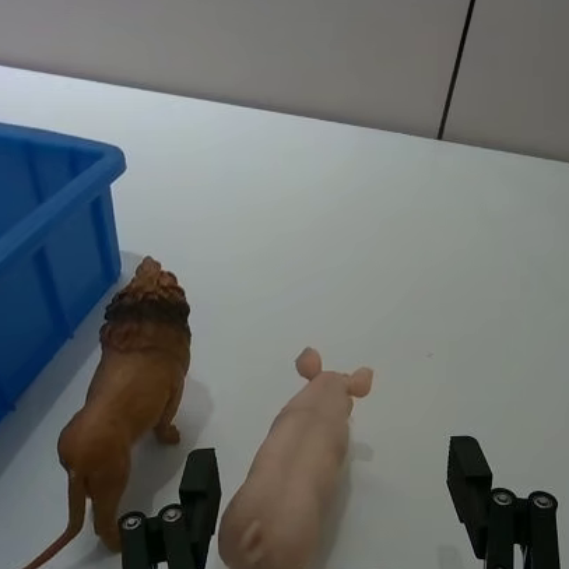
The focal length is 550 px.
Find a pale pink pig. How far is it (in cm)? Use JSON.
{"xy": [271, 523], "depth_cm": 17.9}
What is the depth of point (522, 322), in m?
0.321
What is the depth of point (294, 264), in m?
0.343
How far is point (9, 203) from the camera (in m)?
0.304
